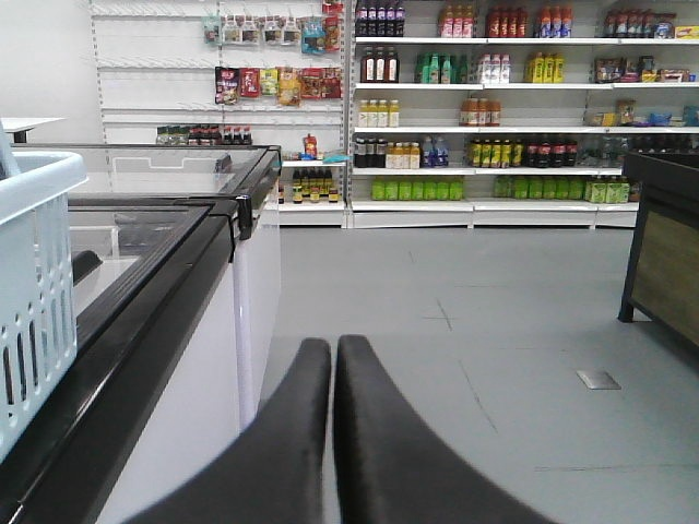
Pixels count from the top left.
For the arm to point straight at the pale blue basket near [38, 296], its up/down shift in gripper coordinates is 80 millimetres down.
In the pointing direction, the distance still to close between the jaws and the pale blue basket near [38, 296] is 192 millimetres.
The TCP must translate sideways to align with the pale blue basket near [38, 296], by 174 millimetres left.
